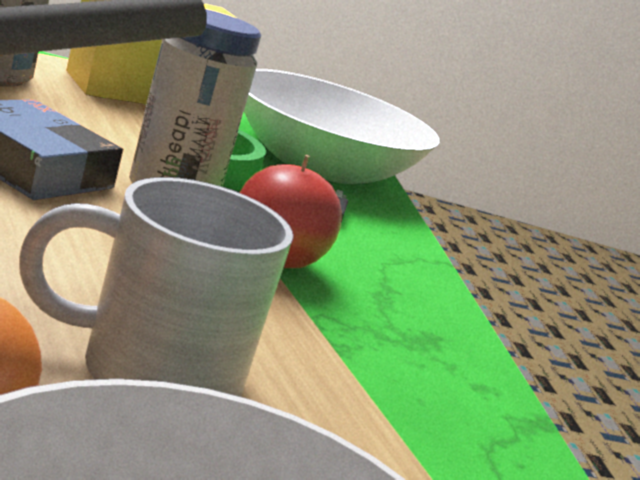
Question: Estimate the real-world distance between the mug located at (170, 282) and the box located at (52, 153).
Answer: 8.6 in

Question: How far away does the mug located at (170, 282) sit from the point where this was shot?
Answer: 15.2 in

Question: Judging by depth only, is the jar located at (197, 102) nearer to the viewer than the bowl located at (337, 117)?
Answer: yes

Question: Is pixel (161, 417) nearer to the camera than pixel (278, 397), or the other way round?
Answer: pixel (161, 417)

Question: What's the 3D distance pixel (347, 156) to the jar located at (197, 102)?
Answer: 7.0 in

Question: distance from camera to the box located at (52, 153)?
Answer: 22.3 in

